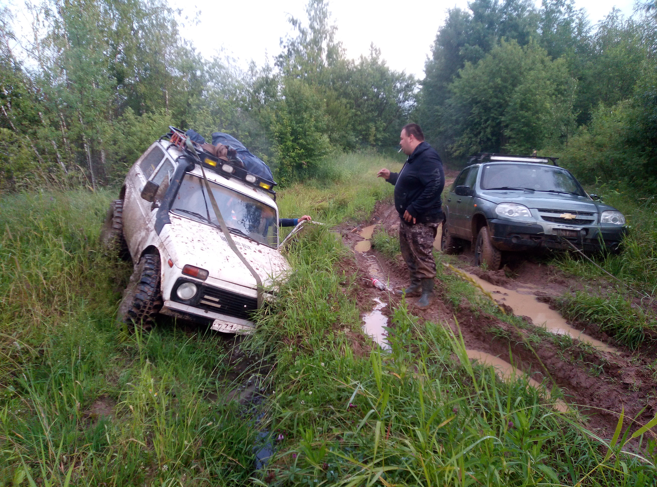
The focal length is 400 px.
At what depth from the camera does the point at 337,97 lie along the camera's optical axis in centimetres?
2767

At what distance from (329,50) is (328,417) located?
31.0 metres

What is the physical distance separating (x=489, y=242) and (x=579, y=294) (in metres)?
1.50

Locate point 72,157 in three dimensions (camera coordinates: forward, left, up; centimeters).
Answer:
(1004, 647, 217)

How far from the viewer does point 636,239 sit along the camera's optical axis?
5492mm

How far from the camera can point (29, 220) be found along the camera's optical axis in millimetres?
4902

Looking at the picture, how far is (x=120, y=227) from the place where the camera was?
17.6 feet

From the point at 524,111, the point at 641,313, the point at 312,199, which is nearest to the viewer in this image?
the point at 641,313

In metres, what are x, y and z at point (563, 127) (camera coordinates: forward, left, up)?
(18.47, -10.91, 5.40)

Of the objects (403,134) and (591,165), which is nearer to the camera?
(403,134)

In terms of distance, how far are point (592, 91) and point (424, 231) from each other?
2304 cm

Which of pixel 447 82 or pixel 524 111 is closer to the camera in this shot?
pixel 524 111

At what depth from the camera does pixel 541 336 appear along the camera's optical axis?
3.82 m

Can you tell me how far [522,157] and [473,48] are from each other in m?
23.6

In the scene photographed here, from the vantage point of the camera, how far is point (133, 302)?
3699mm

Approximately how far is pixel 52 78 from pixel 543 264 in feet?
37.7

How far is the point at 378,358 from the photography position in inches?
104

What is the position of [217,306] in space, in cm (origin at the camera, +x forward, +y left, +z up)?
(370, 103, -58)

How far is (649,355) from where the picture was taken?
353cm

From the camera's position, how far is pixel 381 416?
6.93ft

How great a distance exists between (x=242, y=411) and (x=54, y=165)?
8603 mm

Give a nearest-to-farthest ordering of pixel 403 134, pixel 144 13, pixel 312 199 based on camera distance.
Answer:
pixel 403 134
pixel 312 199
pixel 144 13

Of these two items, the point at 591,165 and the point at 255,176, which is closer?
the point at 255,176
